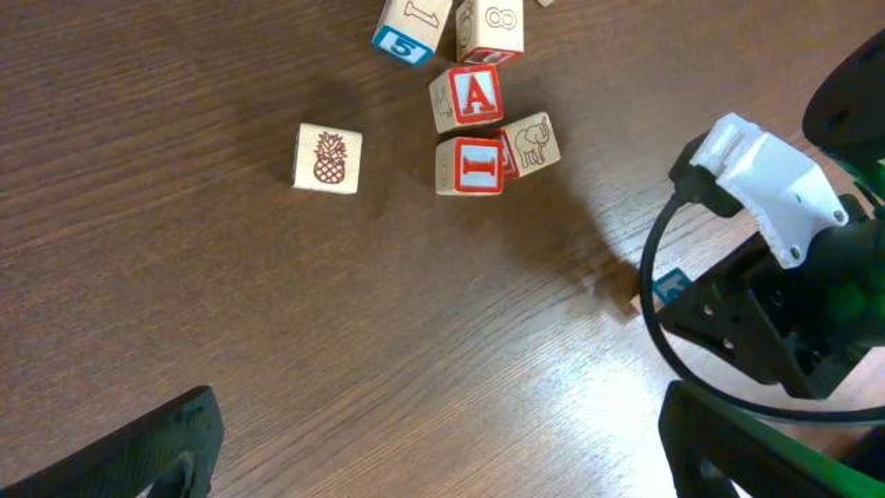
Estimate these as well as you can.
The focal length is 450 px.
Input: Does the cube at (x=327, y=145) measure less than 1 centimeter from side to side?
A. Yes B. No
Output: B. No
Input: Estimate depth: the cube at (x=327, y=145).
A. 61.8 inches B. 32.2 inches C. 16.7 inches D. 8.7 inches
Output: D. 8.7 inches
